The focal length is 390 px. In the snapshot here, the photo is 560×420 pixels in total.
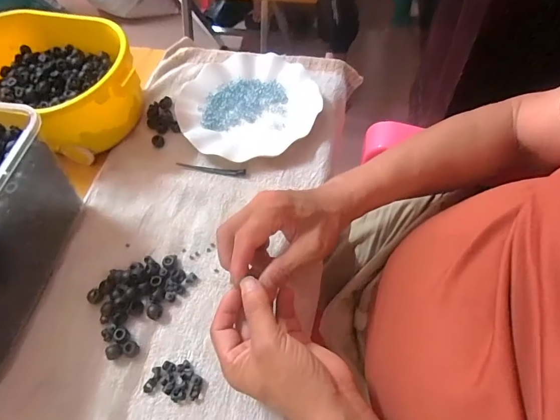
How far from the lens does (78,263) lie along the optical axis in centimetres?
43.2

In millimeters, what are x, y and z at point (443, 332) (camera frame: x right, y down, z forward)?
(122, 91, 284)

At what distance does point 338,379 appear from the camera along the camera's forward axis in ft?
1.012

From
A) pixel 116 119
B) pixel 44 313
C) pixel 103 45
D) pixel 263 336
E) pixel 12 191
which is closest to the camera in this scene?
pixel 263 336

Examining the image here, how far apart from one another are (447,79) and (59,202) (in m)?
0.988

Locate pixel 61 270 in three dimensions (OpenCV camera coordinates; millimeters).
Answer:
(-240, 67, 428)

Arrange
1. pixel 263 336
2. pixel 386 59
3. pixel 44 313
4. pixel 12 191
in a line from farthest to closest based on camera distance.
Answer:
1. pixel 386 59
2. pixel 44 313
3. pixel 12 191
4. pixel 263 336

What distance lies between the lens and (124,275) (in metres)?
0.410

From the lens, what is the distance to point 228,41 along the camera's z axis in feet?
4.520

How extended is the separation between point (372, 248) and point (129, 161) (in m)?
0.330

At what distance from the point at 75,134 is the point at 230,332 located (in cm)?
30.0

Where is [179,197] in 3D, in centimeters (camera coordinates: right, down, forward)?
(-12.0, -1.5, 46.5)

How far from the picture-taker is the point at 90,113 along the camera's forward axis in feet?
1.437

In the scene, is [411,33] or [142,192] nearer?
[142,192]

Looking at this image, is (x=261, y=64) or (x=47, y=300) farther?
(x=261, y=64)

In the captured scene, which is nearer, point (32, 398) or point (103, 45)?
point (32, 398)

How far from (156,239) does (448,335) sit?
31.6 centimetres

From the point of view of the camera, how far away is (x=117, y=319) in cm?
39.4

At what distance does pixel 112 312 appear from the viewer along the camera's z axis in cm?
39.6

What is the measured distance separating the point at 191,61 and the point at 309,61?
7.12 inches

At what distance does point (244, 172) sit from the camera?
474mm

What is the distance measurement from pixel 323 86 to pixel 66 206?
1.201 feet

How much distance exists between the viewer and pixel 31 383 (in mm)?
385
